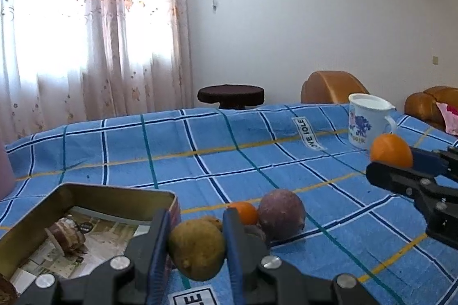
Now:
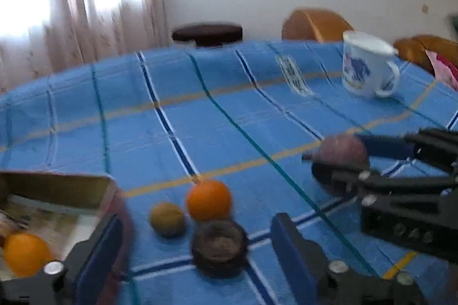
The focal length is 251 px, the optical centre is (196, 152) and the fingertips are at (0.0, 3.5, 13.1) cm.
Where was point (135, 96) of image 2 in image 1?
[177, 144]
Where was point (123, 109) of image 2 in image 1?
[166, 153]
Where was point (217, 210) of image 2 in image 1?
[248, 220]
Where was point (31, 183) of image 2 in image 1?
[96, 196]
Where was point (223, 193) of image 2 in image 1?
[253, 209]
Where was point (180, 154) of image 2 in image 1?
[216, 188]
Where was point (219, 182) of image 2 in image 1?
[250, 204]
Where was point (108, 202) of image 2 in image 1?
[172, 210]
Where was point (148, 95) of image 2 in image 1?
[188, 144]
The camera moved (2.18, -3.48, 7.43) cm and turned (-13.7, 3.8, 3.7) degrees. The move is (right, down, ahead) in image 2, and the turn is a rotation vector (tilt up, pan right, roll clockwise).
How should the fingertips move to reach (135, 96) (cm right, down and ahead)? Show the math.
Match in image 1: (177, 144)
Lens distortion: too large to triangulate
Estimated depth ≈ 34.7 cm
Right of the camera ≈ -8.7 cm
Down from the camera ≈ -8.0 cm
From the fingertips = (right, down, depth) - fingertips = (-8.7, -8.0, 34.7) - (0.0, 3.5, 13.1) = (-8.7, -11.5, 21.6) cm
Would the fingertips close on that exact spot? no
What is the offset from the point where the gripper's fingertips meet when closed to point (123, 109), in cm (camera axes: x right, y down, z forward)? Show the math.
Match in image 1: (166, 153)
Lens distortion: too large to triangulate
Estimated depth ≈ 34.0 cm
Right of the camera ≈ -10.2 cm
Down from the camera ≈ -6.0 cm
From the fingertips = (right, down, depth) - fingertips = (-10.2, -6.0, 34.0) - (0.0, 3.5, 13.1) = (-10.2, -9.5, 20.9) cm
Would the fingertips close on that exact spot? no
